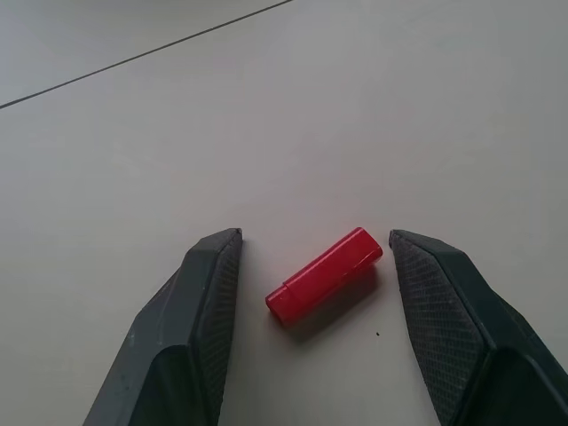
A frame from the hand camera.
Depth reading at the small red cap located at (x=324, y=274)?
=> around 0.089 meters
What is the longest measurement of the small red cap located at (x=324, y=274)?
=> around 0.032 meters
